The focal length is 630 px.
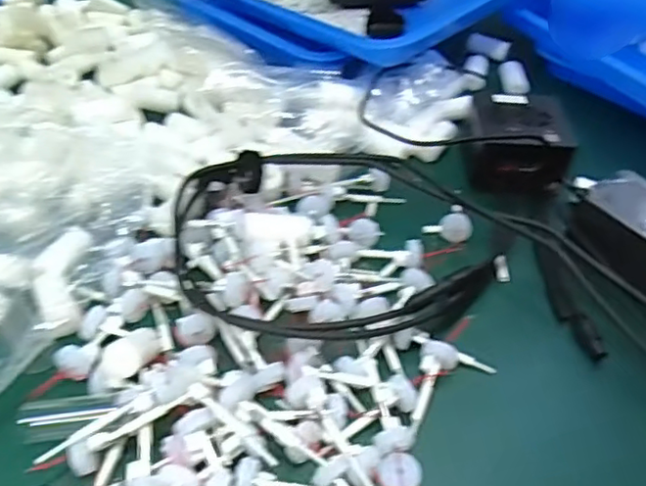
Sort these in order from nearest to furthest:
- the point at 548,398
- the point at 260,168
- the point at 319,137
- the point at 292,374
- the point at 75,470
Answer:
the point at 75,470
the point at 292,374
the point at 548,398
the point at 260,168
the point at 319,137

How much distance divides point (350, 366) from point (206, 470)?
0.317 feet

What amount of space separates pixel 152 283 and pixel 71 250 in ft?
0.20

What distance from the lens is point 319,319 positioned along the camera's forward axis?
15.33 inches

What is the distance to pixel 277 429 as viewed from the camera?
12.64 inches

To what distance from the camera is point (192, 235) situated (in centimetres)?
42.9

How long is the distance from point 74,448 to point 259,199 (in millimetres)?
209

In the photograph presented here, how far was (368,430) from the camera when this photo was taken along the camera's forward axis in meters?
0.34

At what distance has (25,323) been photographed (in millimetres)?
373

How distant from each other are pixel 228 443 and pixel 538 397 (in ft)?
0.66

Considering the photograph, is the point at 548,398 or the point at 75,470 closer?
the point at 75,470

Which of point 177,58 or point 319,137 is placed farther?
point 177,58

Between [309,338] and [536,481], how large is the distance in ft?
0.54

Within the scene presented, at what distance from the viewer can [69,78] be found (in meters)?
0.56

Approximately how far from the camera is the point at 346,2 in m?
0.68

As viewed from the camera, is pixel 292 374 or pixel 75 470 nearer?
pixel 75 470

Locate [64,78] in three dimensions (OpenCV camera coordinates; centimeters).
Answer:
(-22.9, -14.5, 55.5)

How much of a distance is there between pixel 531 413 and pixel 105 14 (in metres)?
0.58

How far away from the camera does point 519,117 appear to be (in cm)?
50.5

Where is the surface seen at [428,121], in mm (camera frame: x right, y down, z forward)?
(92, -106, 550)

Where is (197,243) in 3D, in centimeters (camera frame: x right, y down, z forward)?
(-8.6, 0.0, 43.0)

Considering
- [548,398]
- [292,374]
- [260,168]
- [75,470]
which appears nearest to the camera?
[75,470]

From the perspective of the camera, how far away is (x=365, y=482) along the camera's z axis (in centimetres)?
30.5
